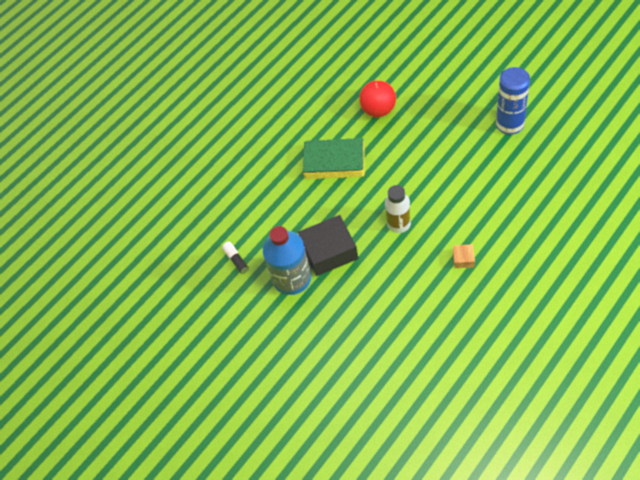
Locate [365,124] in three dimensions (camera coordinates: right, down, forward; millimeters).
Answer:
(89, -225, 1672)

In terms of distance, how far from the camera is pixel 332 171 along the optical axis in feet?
5.230

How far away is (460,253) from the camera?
1.470m

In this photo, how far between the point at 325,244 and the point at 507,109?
417mm

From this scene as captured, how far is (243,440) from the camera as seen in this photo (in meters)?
1.361

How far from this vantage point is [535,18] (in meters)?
1.766

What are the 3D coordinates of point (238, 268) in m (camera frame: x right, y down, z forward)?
(-0.144, 0.050, 1.515)

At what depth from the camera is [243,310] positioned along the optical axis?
4.874 feet

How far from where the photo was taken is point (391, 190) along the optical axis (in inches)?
57.61

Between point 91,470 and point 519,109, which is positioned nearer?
point 91,470

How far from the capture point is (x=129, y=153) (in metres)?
1.705

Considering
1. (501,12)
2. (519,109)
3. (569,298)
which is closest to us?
(569,298)

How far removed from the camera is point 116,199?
1.648 m

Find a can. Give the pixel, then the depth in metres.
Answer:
(512, 100), 1.531 metres

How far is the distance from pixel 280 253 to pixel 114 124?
0.564 metres

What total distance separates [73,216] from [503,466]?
0.911 metres

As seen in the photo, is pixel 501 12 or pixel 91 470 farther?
pixel 501 12

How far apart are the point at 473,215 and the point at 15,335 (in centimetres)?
84.0
